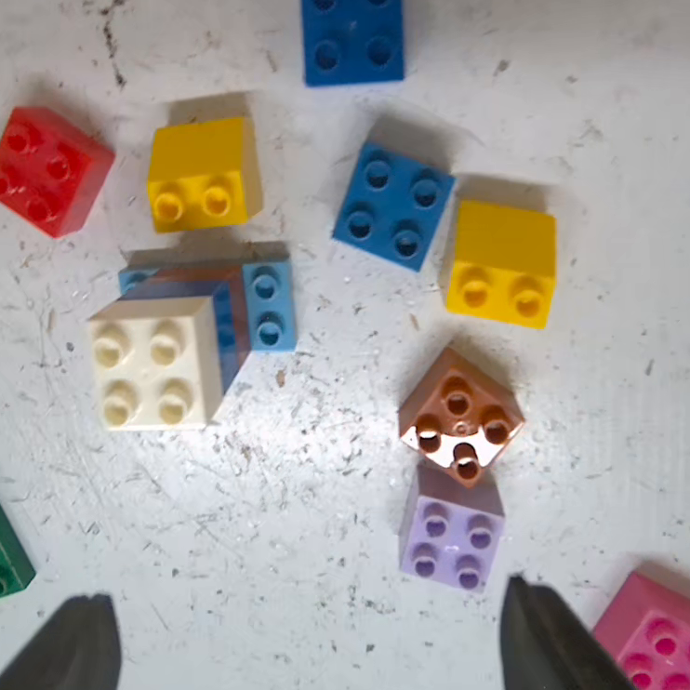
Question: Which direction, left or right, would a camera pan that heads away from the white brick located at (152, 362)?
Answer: right

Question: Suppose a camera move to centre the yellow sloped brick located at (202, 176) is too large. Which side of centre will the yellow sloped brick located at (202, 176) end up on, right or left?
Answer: right

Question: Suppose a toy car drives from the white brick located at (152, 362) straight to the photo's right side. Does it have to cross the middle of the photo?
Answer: yes

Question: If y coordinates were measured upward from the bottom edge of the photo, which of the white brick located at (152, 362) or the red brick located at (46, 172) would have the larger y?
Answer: the red brick

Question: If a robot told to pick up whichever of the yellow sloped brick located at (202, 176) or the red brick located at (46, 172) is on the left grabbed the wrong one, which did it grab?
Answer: the yellow sloped brick

